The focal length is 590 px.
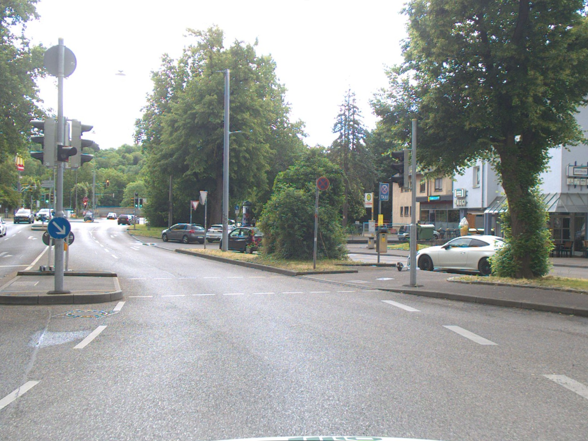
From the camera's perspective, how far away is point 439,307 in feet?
37.5

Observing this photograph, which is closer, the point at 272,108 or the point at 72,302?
the point at 72,302

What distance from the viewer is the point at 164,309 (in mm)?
10681

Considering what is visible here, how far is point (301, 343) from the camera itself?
7670 millimetres

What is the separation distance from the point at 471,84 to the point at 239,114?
38.7m

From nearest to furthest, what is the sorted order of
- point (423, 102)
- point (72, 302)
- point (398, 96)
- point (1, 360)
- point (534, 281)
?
point (1, 360), point (72, 302), point (534, 281), point (423, 102), point (398, 96)

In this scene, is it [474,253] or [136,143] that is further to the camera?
[136,143]

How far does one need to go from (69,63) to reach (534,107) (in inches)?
423

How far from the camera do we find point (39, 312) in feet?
32.6

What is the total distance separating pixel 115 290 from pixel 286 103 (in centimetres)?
6714

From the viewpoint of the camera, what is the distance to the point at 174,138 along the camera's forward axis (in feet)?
170

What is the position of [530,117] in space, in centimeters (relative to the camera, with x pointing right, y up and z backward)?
(586, 243, -1459)

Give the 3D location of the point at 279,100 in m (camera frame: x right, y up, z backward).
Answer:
(-1.63, 13.12, -67.99)

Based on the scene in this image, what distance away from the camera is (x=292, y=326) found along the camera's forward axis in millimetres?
8954

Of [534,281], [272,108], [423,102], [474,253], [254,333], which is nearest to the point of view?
[254,333]

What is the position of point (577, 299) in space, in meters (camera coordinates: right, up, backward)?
(5.63, -1.50, -11.72)

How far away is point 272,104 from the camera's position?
66.2 m

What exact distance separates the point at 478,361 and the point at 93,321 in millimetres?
5654

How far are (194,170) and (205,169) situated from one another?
17.3ft

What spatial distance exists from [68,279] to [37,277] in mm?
1037

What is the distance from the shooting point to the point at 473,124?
567 inches

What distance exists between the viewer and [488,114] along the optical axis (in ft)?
48.1

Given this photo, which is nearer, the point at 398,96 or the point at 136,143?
the point at 398,96
